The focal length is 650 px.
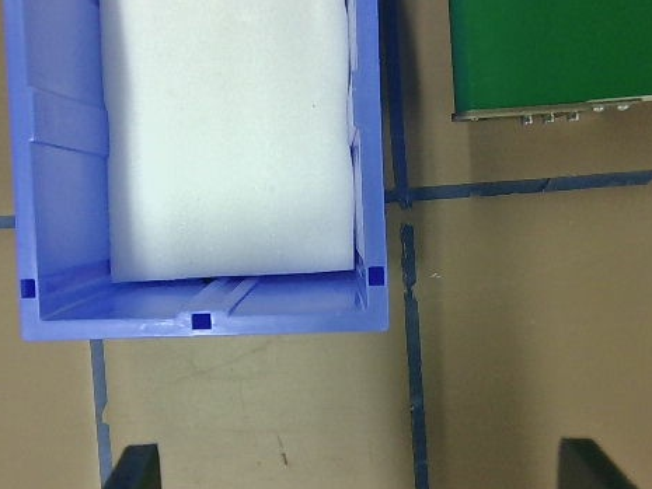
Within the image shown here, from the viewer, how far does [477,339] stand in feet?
1.58

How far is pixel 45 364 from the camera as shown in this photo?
49.4 centimetres

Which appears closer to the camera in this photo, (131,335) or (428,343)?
(131,335)

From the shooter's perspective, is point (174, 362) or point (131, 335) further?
point (174, 362)

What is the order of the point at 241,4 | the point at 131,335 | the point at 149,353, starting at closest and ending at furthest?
the point at 131,335 < the point at 241,4 < the point at 149,353

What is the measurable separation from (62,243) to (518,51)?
298mm

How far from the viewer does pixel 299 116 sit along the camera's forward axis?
0.45 meters

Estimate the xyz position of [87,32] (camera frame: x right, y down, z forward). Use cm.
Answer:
(-16.0, -14.2, 42.6)

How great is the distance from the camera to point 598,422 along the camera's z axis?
1.595 ft

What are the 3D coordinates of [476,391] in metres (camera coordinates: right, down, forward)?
(0.110, 0.108, 0.486)

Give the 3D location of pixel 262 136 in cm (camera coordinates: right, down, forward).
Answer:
(-4.4, -7.5, 44.6)

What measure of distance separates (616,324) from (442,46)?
0.776ft

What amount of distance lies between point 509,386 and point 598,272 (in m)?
0.10

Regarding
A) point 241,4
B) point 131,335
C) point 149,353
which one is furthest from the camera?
point 149,353

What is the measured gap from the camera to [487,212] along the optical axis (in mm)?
472

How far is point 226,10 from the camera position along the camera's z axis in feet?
1.45

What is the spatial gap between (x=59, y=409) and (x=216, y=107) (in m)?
0.26

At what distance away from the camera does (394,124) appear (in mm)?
468

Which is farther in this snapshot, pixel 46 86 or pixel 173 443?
pixel 173 443

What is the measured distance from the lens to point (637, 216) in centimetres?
47.0

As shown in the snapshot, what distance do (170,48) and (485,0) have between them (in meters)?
0.21

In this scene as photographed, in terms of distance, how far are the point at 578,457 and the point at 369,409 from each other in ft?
1.20

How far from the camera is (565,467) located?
0.456 ft
